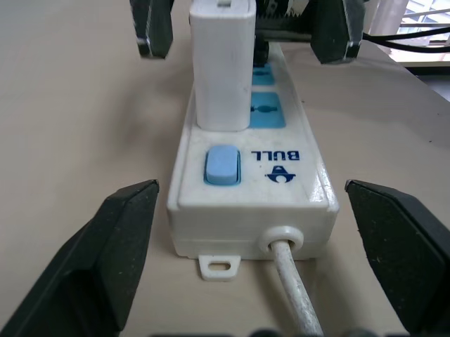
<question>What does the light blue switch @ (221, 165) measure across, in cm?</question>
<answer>Approx. 1.4 cm.</answer>
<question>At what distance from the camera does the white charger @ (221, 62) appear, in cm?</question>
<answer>Approx. 10.3 cm.</answer>
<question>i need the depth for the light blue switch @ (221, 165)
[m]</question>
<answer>Approx. 0.103 m.</answer>
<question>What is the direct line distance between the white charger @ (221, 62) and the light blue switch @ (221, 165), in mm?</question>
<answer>Approx. 38 mm.</answer>
